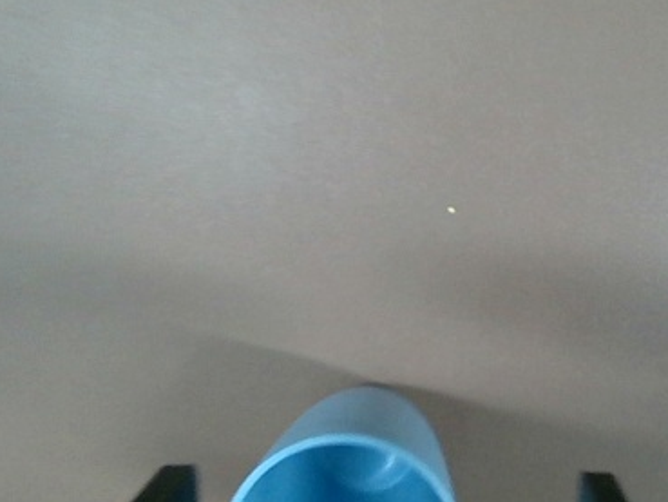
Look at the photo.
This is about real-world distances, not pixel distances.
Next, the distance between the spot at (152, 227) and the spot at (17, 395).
10.1 centimetres
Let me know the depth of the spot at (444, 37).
30.8 centimetres
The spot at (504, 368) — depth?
31.6 centimetres
